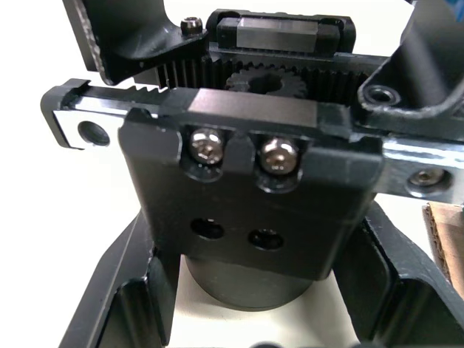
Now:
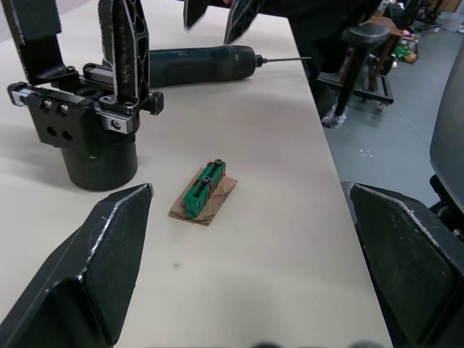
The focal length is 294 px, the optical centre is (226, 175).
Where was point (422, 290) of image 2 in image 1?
on the gripper
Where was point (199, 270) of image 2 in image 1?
out of view
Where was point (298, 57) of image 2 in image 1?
out of view
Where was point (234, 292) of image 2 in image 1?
out of view
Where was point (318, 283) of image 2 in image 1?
out of view
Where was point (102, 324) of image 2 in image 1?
on the gripper
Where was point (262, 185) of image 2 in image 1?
out of view
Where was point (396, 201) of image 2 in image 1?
on the gripper
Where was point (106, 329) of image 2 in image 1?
on the gripper
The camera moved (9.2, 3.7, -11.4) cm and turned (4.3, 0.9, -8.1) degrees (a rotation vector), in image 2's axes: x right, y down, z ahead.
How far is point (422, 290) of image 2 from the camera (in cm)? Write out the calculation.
In image 1: it moves with the camera, so can't triangulate
Depth ≈ 6.6 cm
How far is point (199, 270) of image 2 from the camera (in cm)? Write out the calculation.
In image 1: out of view, so can't triangulate
Depth ≈ 16.1 cm
